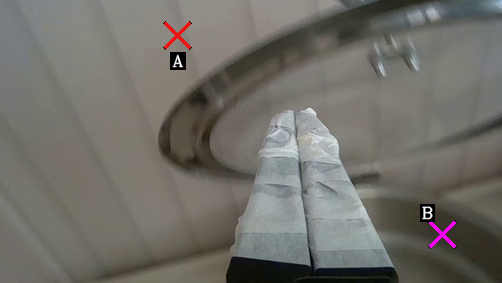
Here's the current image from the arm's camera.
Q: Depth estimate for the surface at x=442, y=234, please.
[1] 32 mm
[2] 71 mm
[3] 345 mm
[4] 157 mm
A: [3] 345 mm
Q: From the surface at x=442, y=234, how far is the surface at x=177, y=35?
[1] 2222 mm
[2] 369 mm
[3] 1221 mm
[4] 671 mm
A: [2] 369 mm
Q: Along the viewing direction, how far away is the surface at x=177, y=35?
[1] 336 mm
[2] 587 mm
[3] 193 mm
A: [1] 336 mm
